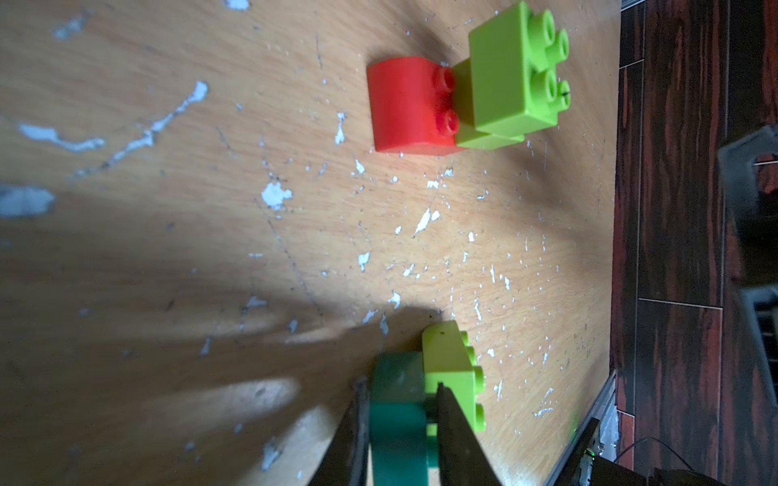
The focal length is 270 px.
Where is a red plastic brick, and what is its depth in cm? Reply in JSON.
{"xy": [409, 83], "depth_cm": 10.8}
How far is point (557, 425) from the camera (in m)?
0.309
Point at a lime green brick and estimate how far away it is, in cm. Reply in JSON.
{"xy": [517, 47], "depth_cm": 8.7}
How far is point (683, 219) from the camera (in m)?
0.504
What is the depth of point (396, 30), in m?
0.122
